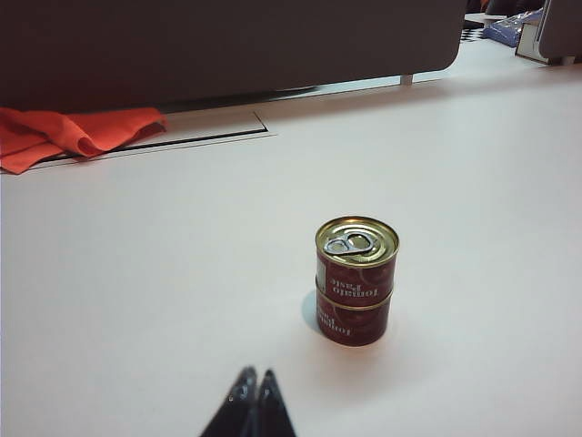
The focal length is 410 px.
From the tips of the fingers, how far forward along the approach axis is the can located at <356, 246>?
Roughly 0.16 m ahead of the tips.
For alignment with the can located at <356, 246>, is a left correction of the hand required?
no
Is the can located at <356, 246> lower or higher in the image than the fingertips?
In the image, the can located at <356, 246> appears higher than the fingertips.
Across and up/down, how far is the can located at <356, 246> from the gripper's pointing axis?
It's 0.04 m to the right and 0.06 m down.
